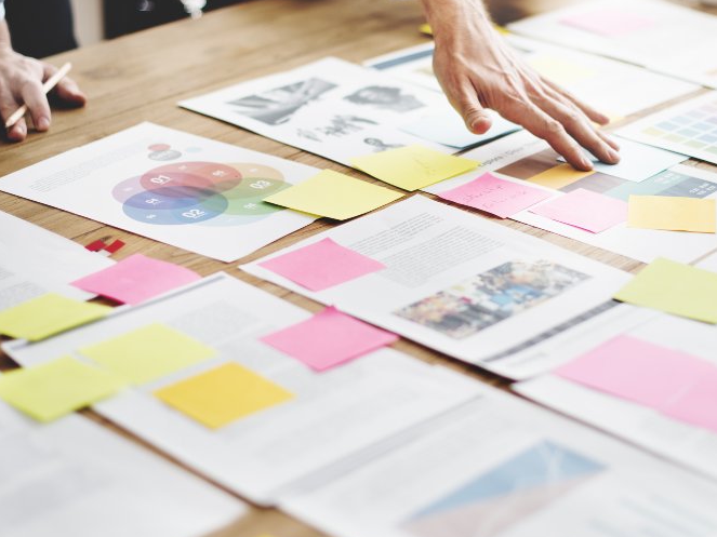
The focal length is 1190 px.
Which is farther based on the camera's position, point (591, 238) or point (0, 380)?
point (591, 238)

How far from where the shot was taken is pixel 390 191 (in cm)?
131

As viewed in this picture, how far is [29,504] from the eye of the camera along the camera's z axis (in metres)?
0.84

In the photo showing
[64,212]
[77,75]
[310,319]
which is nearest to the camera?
[310,319]

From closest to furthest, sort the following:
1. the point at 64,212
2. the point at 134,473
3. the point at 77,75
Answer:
the point at 134,473 → the point at 64,212 → the point at 77,75

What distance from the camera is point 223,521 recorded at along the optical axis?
824mm

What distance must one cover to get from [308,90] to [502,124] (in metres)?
0.27

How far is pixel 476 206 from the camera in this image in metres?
1.27

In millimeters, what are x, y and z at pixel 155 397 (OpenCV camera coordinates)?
(-160, 101, 954)

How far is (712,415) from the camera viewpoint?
0.91m

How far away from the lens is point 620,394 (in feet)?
3.09

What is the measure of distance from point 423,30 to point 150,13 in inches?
60.8

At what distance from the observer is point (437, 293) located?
3.61ft

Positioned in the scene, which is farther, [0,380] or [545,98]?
[545,98]

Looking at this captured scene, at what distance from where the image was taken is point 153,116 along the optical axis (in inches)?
59.5

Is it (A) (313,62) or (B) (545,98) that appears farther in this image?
(A) (313,62)

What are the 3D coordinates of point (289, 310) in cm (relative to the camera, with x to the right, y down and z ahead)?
(-6, 4, 108)

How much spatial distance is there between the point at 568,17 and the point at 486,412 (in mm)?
1066

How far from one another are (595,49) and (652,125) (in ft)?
0.95

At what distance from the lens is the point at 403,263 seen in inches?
45.6

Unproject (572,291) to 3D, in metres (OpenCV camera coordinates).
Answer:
(0.20, 0.02, 1.10)

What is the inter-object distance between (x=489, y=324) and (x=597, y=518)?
268 millimetres

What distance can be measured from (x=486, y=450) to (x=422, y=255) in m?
0.33
